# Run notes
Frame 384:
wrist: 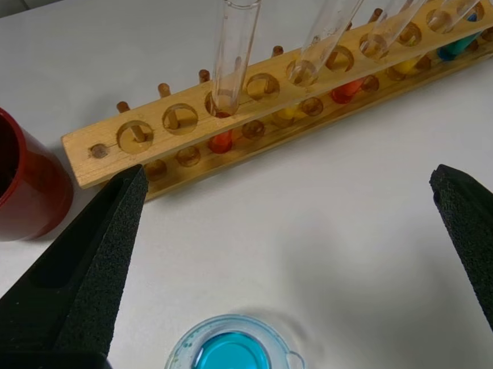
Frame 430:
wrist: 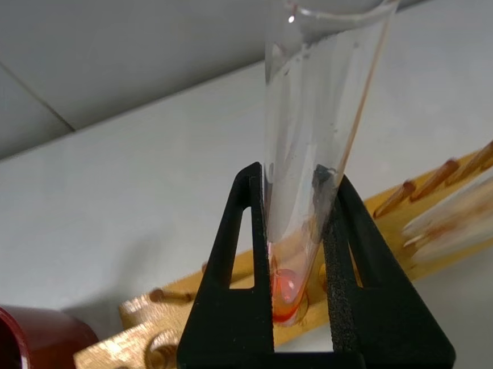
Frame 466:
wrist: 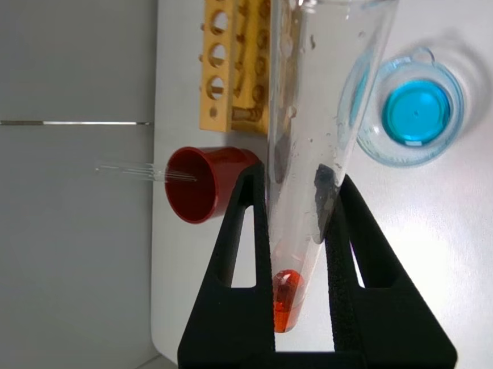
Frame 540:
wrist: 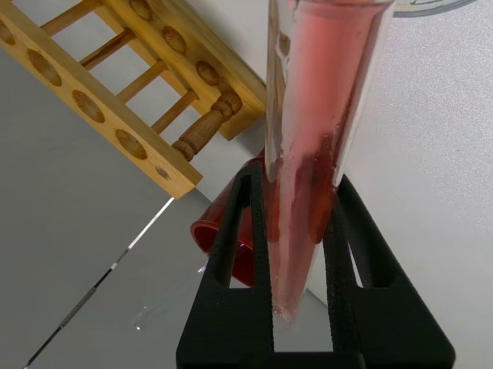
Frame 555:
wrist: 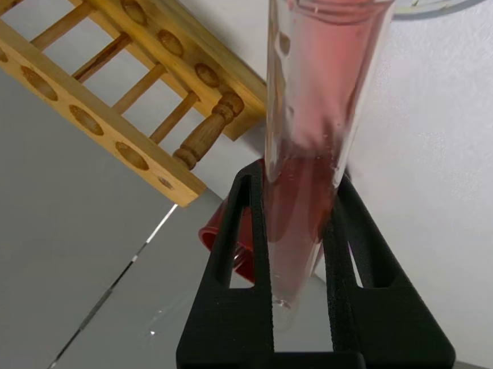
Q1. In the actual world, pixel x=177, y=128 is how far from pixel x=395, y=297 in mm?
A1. 305

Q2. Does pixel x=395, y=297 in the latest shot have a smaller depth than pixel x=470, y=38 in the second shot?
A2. Yes

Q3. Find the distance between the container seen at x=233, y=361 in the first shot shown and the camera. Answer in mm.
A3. 278

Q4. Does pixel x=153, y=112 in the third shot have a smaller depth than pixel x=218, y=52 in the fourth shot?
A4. No

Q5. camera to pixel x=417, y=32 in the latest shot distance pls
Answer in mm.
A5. 154

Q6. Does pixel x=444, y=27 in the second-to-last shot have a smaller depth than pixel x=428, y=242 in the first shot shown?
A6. Yes

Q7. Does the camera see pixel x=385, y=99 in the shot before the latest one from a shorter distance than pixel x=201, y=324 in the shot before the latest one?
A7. No

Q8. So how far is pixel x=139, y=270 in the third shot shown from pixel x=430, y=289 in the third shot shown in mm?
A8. 437

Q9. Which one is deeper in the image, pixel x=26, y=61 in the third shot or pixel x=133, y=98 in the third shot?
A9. pixel x=133, y=98 in the third shot

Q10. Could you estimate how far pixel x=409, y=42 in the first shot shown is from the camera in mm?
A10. 277

